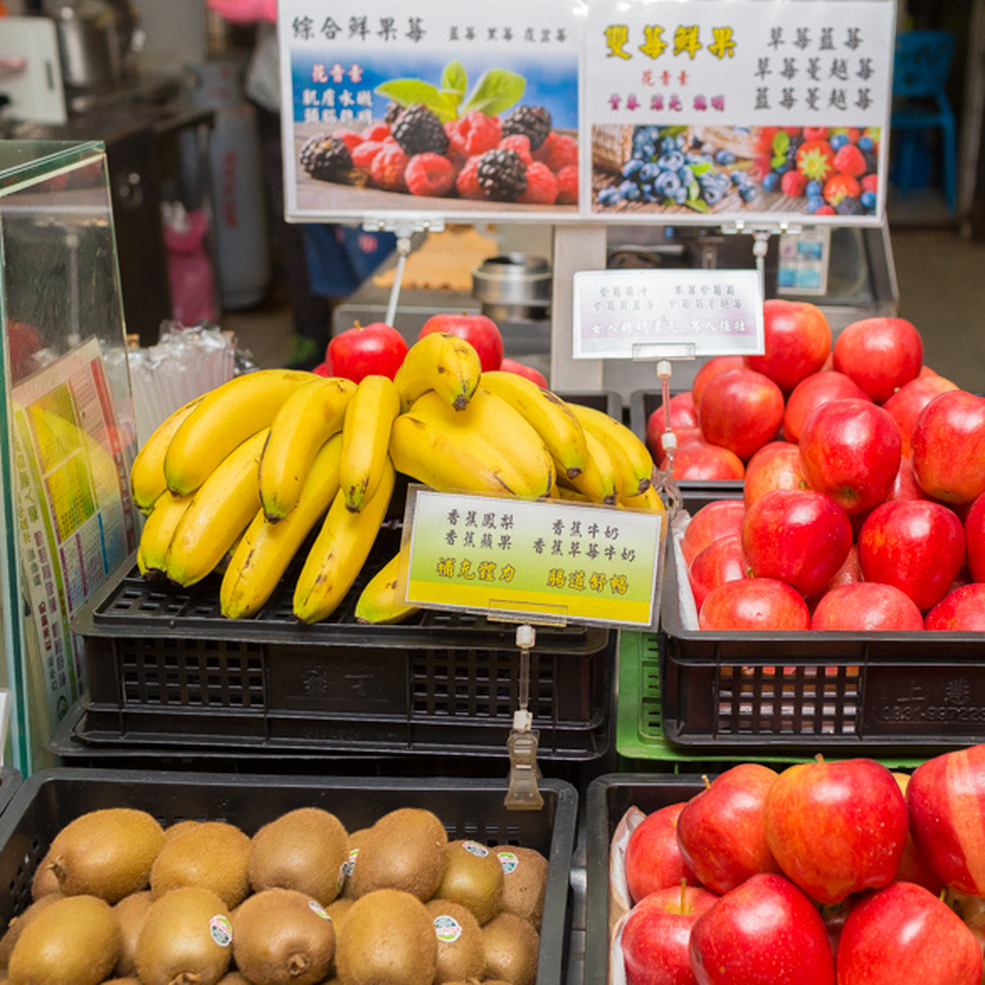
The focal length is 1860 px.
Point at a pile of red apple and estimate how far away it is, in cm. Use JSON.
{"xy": [879, 496], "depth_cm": 130.2}
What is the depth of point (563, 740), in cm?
118.7
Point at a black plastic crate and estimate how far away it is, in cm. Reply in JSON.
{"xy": [197, 799], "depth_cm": 114.4}
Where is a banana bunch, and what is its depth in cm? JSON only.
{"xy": [353, 464], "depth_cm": 115.3}
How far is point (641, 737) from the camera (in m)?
1.23
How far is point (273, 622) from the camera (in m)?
1.17
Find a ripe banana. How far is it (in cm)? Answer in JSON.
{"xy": [279, 538], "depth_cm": 119.1}
